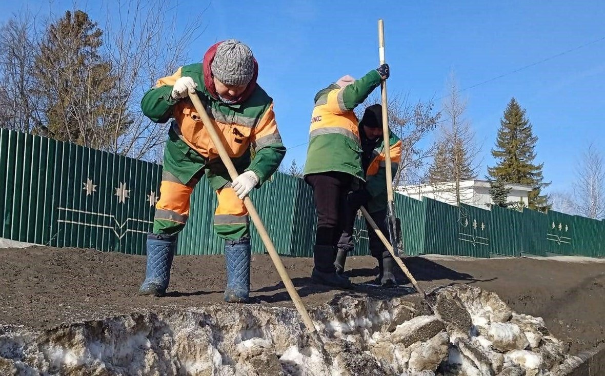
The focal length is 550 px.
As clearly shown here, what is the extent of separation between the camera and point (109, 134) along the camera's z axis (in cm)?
1412

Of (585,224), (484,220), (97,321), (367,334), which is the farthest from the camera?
(585,224)

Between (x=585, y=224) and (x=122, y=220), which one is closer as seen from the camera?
(x=122, y=220)

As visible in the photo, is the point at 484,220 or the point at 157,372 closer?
the point at 157,372

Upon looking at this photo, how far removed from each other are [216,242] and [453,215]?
8.82 metres

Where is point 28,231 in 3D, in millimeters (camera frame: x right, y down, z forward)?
(-3200, 509, 6473)

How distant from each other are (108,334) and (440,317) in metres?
2.72

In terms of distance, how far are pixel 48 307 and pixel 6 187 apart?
442cm

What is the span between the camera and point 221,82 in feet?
10.3

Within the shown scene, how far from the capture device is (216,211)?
3.42 m

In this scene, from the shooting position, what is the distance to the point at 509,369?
4137 millimetres

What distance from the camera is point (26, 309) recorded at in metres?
2.44

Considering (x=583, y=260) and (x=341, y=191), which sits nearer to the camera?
(x=341, y=191)

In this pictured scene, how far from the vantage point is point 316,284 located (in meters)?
4.39

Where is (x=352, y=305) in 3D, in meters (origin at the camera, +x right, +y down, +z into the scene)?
(0.33, 0.78, 3.66)

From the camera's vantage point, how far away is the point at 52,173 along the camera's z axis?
6.66 m

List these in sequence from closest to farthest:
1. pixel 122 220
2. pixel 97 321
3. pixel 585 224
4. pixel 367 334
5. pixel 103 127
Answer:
pixel 97 321 → pixel 367 334 → pixel 122 220 → pixel 103 127 → pixel 585 224

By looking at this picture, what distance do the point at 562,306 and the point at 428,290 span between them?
87.6 inches

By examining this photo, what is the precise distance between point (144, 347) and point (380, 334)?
1.89m

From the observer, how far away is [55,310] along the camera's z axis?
2.45 metres

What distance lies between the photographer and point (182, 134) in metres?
3.33

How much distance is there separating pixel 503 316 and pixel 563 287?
7.15 feet

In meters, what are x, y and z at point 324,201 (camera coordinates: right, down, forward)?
(0.17, 0.11, 4.42)
